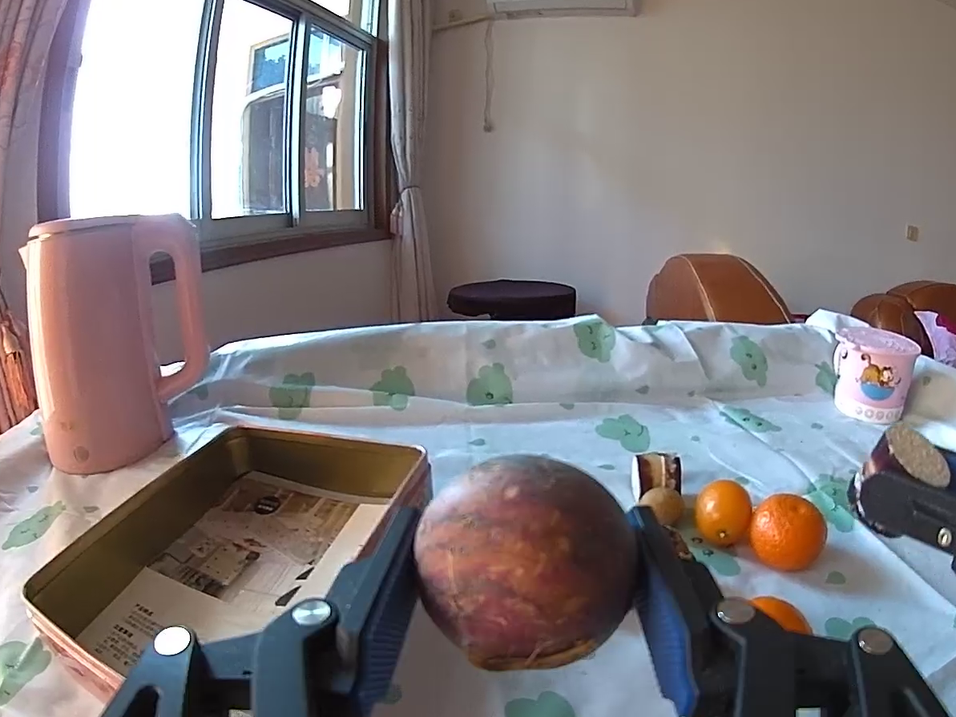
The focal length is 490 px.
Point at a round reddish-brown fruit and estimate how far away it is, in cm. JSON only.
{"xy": [522, 549], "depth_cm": 8.4}
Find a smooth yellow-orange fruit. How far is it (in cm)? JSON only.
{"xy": [722, 509], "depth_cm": 25.3}
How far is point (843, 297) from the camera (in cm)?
228.7
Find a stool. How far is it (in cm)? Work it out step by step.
Location: (499, 300)
Opposite edges: (447, 300), (575, 300)
Size in pixels = 575 − 447 = 128 px
True size ≈ 57.4 cm
Distance from the camera = focal length × true size / size in pixels = 490 × 57.4 / 128 = 219.7 cm
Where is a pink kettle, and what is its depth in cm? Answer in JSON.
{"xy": [103, 393], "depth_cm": 29.6}
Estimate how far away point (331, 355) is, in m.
0.45
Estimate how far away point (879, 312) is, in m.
2.00
